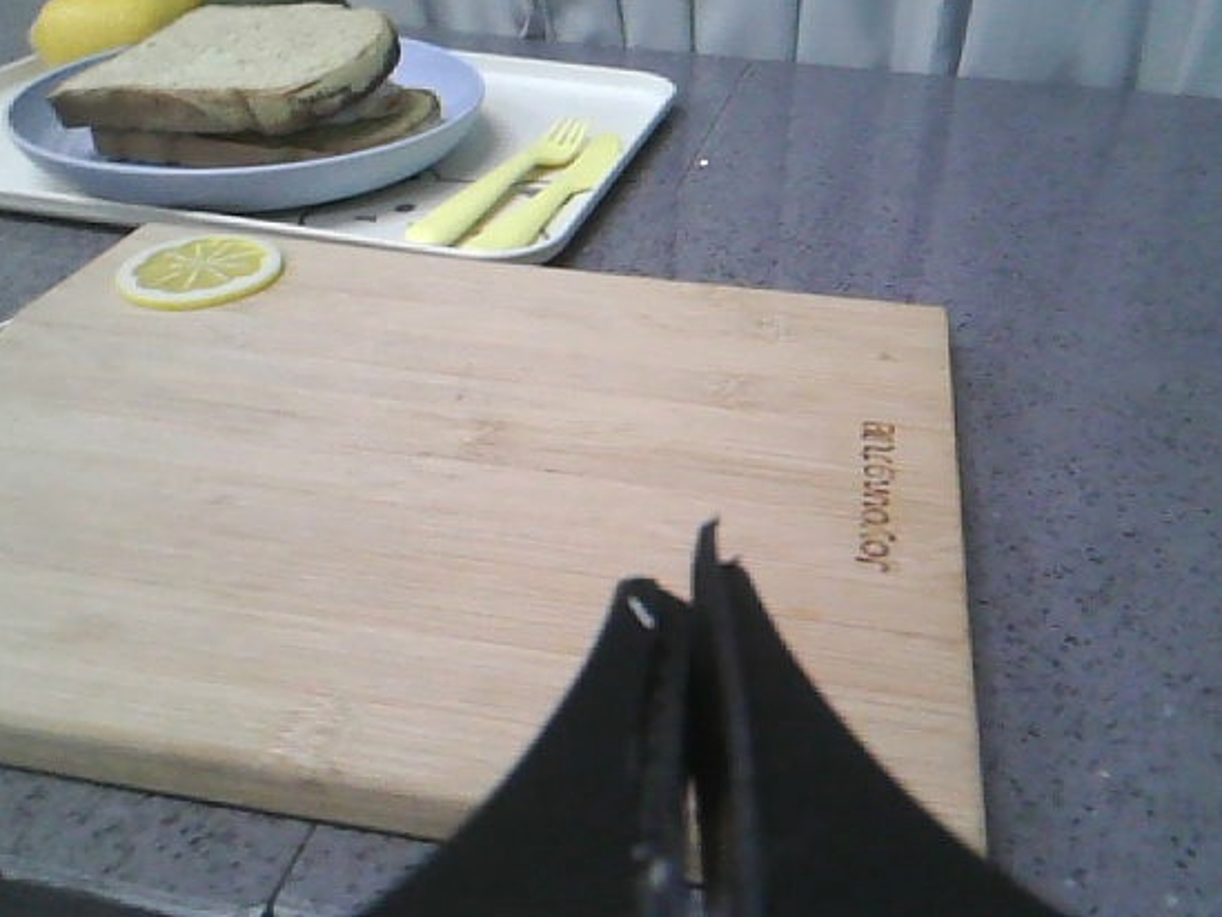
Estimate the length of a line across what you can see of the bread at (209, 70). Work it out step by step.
Actual size ≈ 15.2 cm
Edge pixels: (76, 74), (394, 66)
Apparent size = √((394 − 76)² + (74 − 66)²) = 318 px
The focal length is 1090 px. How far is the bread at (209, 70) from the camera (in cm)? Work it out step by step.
Depth = focal length × actual size ÷ apparent size = 1090 × 15.2 ÷ 318 = 52.1 cm
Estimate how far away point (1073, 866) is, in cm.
23.6
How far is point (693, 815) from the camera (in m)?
0.106
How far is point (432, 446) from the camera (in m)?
0.332
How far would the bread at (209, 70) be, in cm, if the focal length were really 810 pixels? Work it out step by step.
Depth = focal length × actual size ÷ apparent size = 810 × 15.2 ÷ 318 = 38.7 cm
